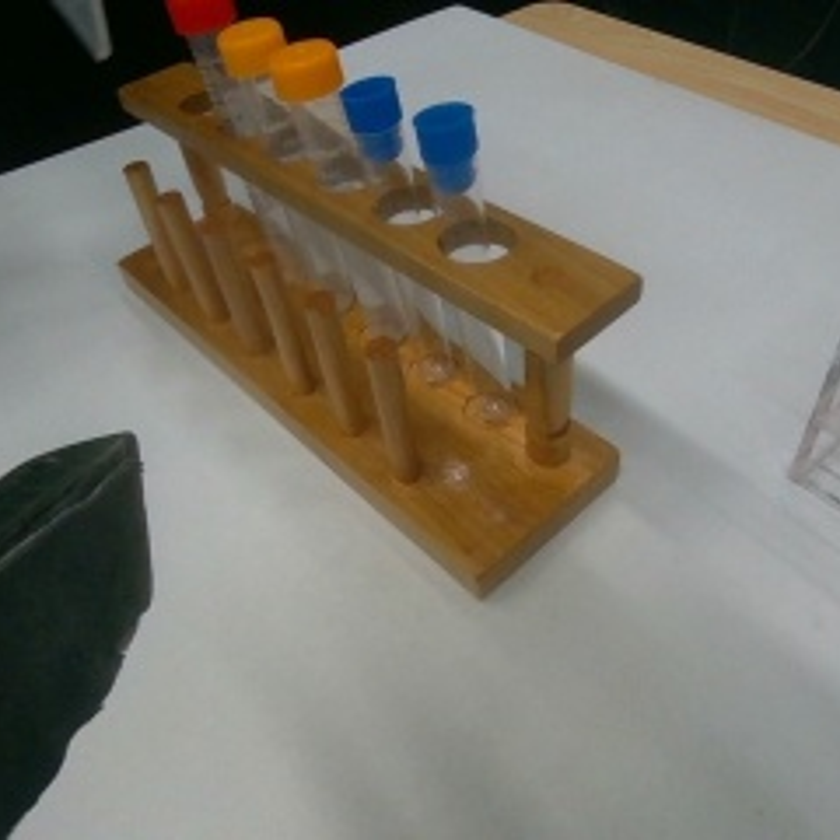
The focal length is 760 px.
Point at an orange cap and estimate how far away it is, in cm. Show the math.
Pixel: (302, 61)
Endpoints: (273, 82), (336, 61)
Size in pixels = sqrt((336 - 273)^2 + (82 - 61)^2) = 66 px
Physical size: about 1.9 cm
Distance = focal length * physical size / size in pixels = 760 * 1.9 / 66 = 21.9 cm
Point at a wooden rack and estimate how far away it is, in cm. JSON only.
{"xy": [481, 484], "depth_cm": 24.8}
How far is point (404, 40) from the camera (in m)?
0.546
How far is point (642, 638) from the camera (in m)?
0.223
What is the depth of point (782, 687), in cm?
21.0
